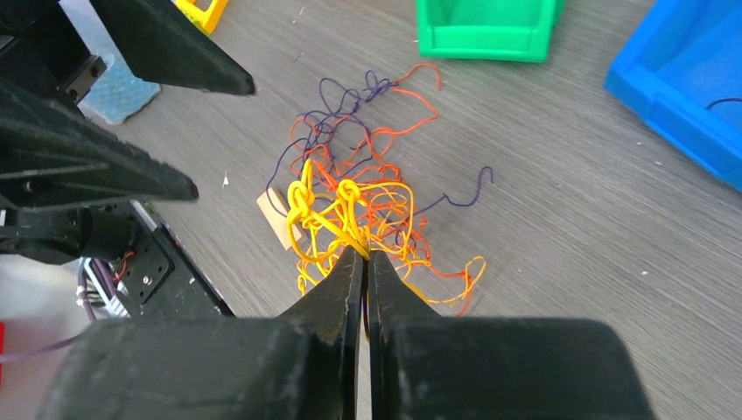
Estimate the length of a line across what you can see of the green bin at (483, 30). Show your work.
Physical size: about 11.9 cm
Edges: (418, 31), (551, 31)
Apparent size = 551 - 418 = 133 px
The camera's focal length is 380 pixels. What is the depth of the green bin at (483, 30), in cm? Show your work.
Distance from the camera = focal length * physical size / apparent size = 380 * 11.9 / 133 = 34.0 cm
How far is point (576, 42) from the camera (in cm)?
35.4
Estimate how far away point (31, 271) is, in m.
0.582
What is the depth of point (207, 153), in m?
0.502
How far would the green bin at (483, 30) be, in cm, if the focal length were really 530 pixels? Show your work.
Distance from the camera = focal length * physical size / apparent size = 530 * 11.9 / 133 = 47.4 cm
